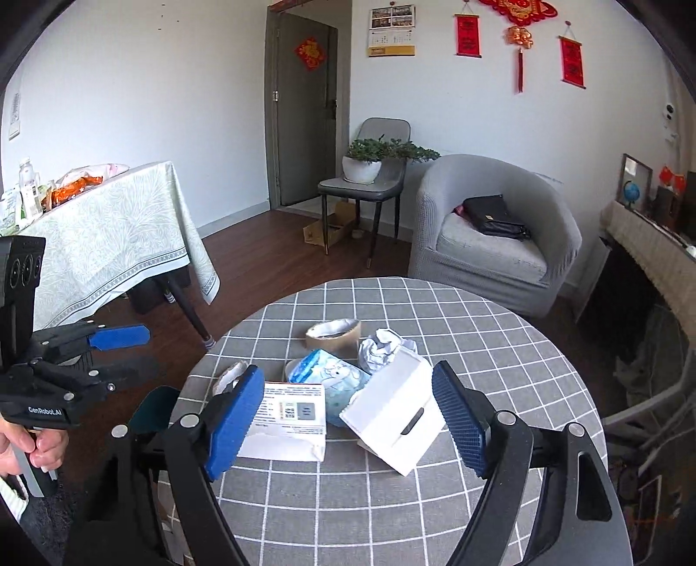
**Question:** Between the spot at <305, 260> and the spot at <316, 139>, what's closest to the camera?
A. the spot at <316, 139>
B. the spot at <305, 260>
**Answer:** B

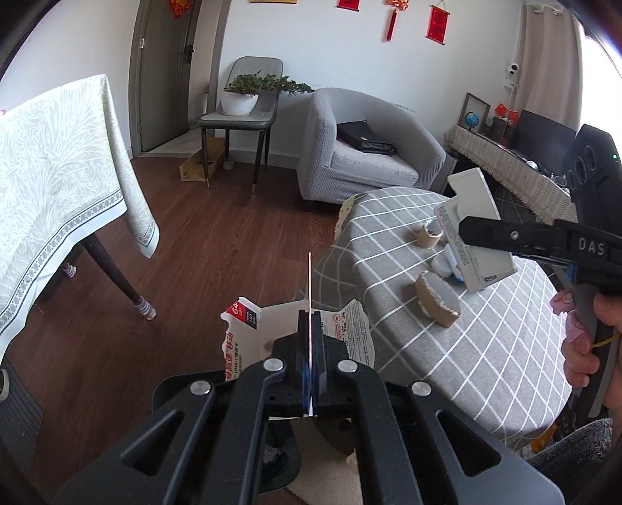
**Question:** Between the spot at <196, 272> and the spot at <214, 144>, what's closest to the camera?
A. the spot at <214, 144>
B. the spot at <196, 272>
**Answer:** B

